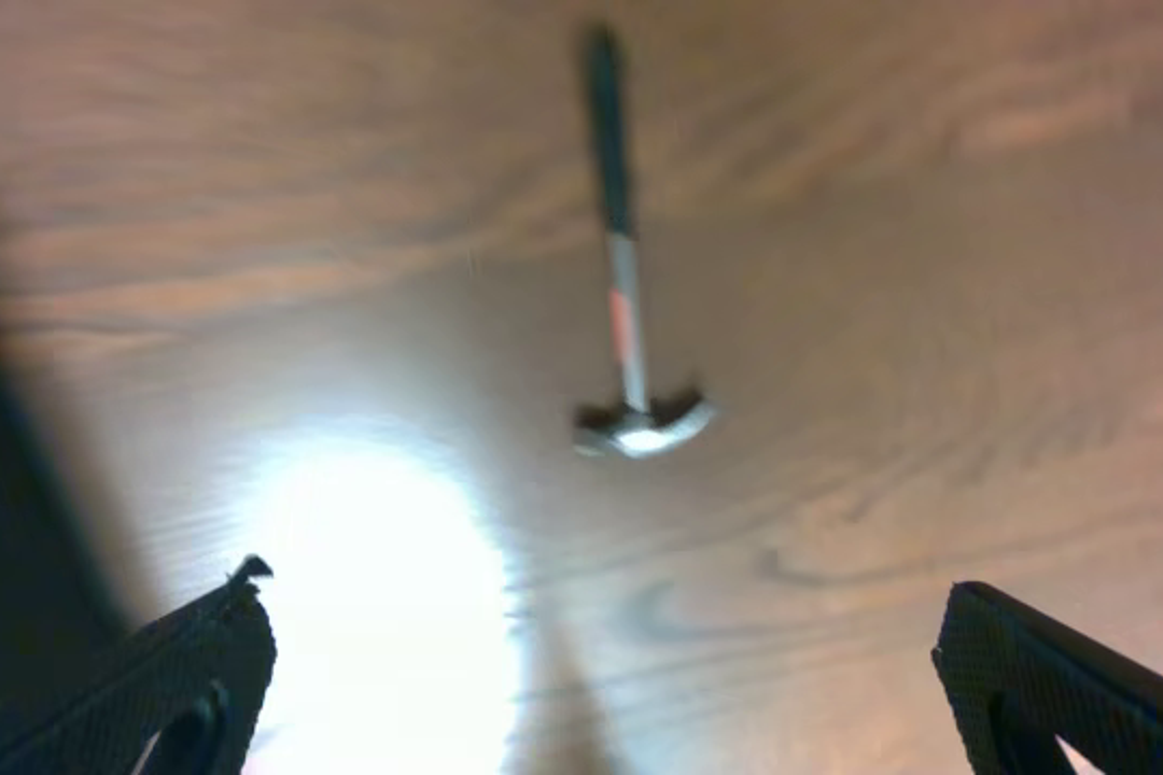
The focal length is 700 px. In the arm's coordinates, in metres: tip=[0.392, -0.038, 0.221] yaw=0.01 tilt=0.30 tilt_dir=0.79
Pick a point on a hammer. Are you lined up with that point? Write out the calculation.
Hammer: pixel (645, 427)
Going straight down, the gripper lands at: (492, 352)
Gap right in the image ≈ 0.070 m
Gap up in the image ≈ -0.037 m
Image right, in the arm's axes = (cos(yaw), sin(yaw)) = (cos(0.01), sin(0.01)) = (1.000, 0.010)
Image up, in the arm's axes = (-sin(yaw), cos(yaw)) = (-0.010, 1.000)
Move = gap right × image right + gap up × image up = 0.070 × (1.000, 0.010) + (-0.037) × (-0.010, 1.000) = (0.070, -0.036) m
Goal = tip + move = (0.392, -0.038) + (0.070, -0.036) = (0.462, -0.074) m
Distance to move = √(0.070² + (-0.036)²) = 0.079 m
Lined up (within 0.02 m)? 0.079 ≥ 0.02, so no
